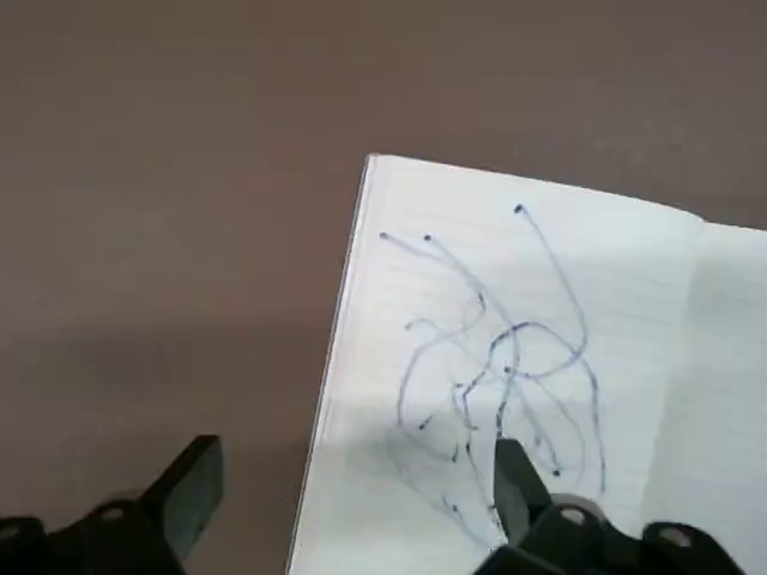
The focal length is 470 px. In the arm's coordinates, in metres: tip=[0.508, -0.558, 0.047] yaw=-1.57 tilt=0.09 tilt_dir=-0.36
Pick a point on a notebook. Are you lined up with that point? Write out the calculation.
Notebook: at (584, 324)
Where the gripper would land: (365, 406)
Gap right in the image ≈ 0.092 m
Gap up in the image ≈ 0.035 m
Image right, in the arm's axes = (cos(yaw), sin(yaw)) = (cos(-1.57), sin(-1.57)) = (0.001, -1.000)
Image up, in the arm's axes = (-sin(yaw), cos(yaw)) = (1.000, 0.001)
Move = gap right × image right + gap up × image up = 0.092 × (0.001, -1.000) + 0.035 × (1.000, 0.001) = (0.035, -0.092) m
New position = tip + move = (0.508, -0.558) + (0.035, -0.092) = (0.543, -0.650) m
Length of the move = √(0.035² + (-0.092)²) = 0.098 m
Lined up (within 0.02 m)? 0.098 ≥ 0.02, so no
